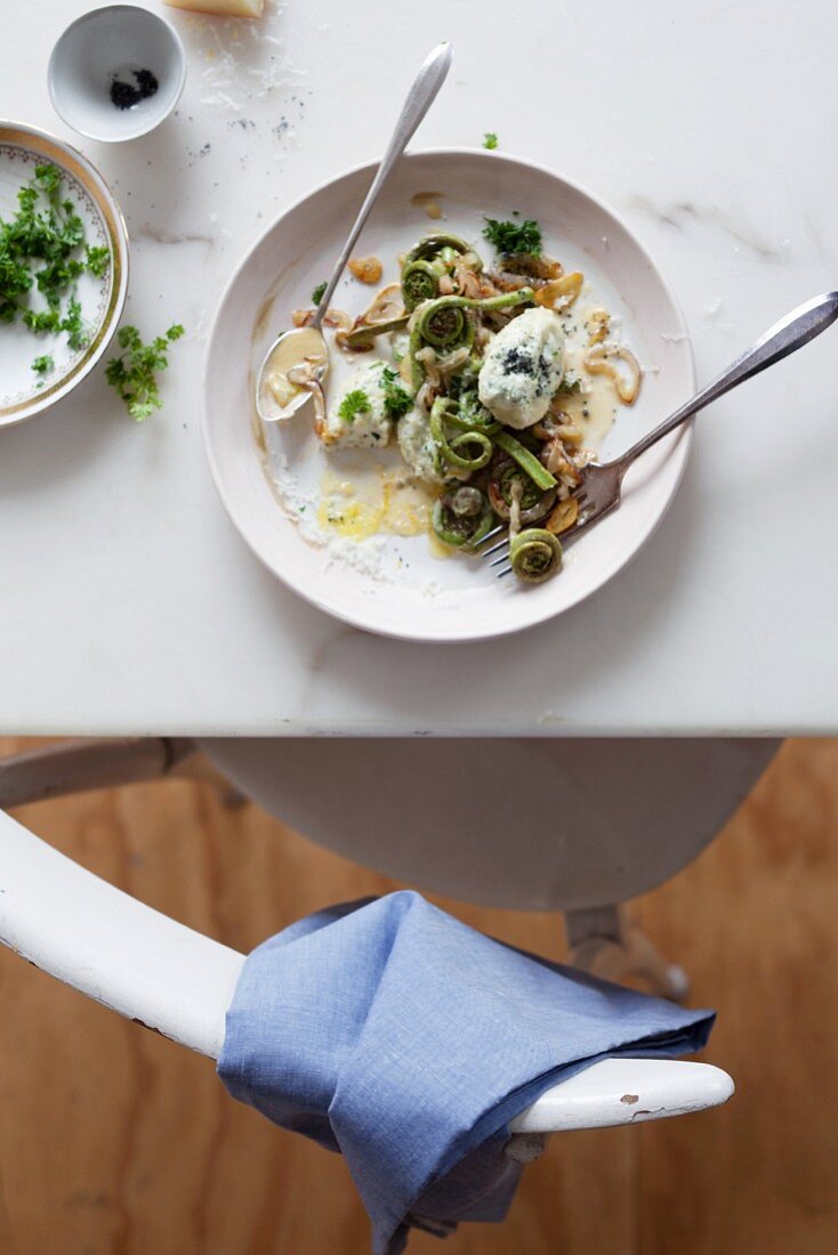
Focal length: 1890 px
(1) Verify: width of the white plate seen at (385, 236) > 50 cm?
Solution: No.
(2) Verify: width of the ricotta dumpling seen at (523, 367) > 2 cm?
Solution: Yes.
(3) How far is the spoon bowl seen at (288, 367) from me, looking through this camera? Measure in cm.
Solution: About 90.6 cm.
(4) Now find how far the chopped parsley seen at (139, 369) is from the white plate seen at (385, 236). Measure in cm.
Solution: About 13.5 cm.
